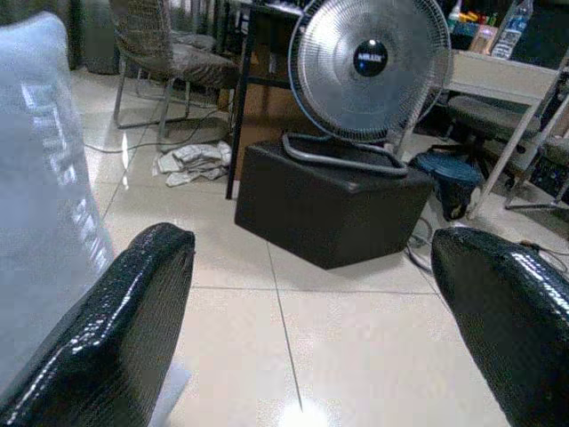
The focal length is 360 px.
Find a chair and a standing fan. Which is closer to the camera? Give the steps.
Chair: at (174, 53), depth ≈ 144.4 cm
Standing fan: at (368, 57), depth ≈ 96.3 cm
Depths: 96.3 < 144.4
Answer: standing fan
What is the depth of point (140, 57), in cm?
147.7
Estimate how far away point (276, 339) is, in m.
0.881
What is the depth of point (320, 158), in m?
1.027
